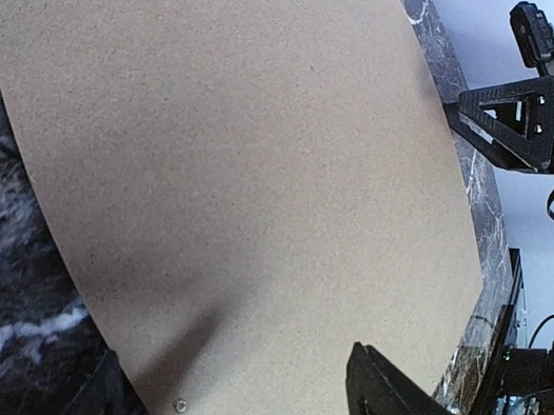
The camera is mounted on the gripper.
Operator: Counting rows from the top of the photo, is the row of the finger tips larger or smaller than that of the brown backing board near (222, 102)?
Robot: Larger
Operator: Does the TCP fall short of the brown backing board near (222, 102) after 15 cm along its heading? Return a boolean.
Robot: False
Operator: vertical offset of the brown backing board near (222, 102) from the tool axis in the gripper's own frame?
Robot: 5.8 cm up
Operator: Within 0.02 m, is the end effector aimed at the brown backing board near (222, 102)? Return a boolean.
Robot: False
